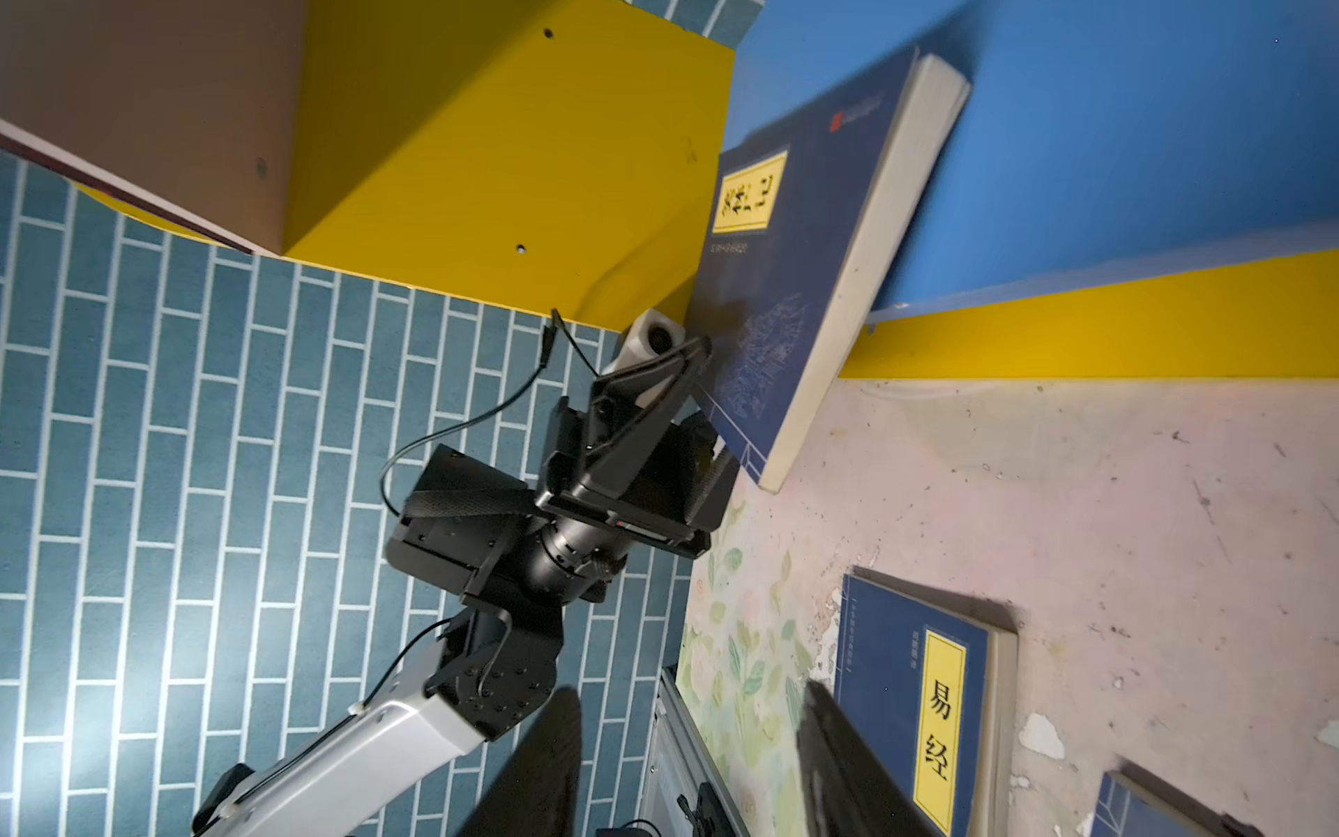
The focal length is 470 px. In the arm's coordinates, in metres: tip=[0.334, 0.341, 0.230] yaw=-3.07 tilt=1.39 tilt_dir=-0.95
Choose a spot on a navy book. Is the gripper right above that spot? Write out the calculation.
Navy book: at (927, 667)
Where the gripper would land: (1287, 719)
Gap right in the picture ~ -0.133 m
Gap up in the picture ~ 0.027 m
Picture right, in the arm's axes = (cos(yaw), sin(yaw)) = (cos(-3.07), sin(-3.07)) = (-0.997, -0.072)
Picture up, in the arm's axes = (-sin(yaw), cos(yaw)) = (0.072, -0.997)
Move = gap right * picture right + gap up * picture up = -0.133 * (-0.997, -0.072) + 0.027 * (0.072, -0.997) = (0.135, -0.017) m
New position = tip + move = (0.334, 0.341) + (0.135, -0.017) = (0.469, 0.324) m
Length of the move = sqrt(0.135**2 + (-0.017)**2) = 0.136 m
Lined up (within 0.02 m)? 0.136 >= 0.02, so no
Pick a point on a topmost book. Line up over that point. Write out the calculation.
Topmost book: at (825, 176)
Where the gripper would land: (1287, 719)
Gap right in the picture ~ 0.018 m, ignoring height (the point only appears left of the landing spot because of the viewpoint)
Gap up in the picture ~ 0.166 m
Picture right, in the arm's axes = (cos(yaw), sin(yaw)) = (cos(-3.07), sin(-3.07)) = (-0.997, -0.072)
Picture up, in the arm's axes = (-sin(yaw), cos(yaw)) = (0.072, -0.997)
Move = gap right * picture right + gap up * picture up = 0.018 * (-0.997, -0.072) + 0.166 * (0.072, -0.997) = (-0.006, -0.167) m
New position = tip + move = (0.334, 0.341) + (-0.006, -0.167) = (0.328, 0.174) m
Length of the move = sqrt((-0.006)**2 + (-0.167)**2) = 0.167 m
Lined up already (within 0.02 m)? 0.167 >= 0.02, so no
